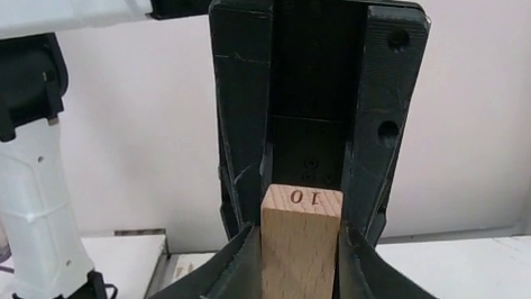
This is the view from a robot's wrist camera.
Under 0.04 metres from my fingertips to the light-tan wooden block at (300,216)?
yes
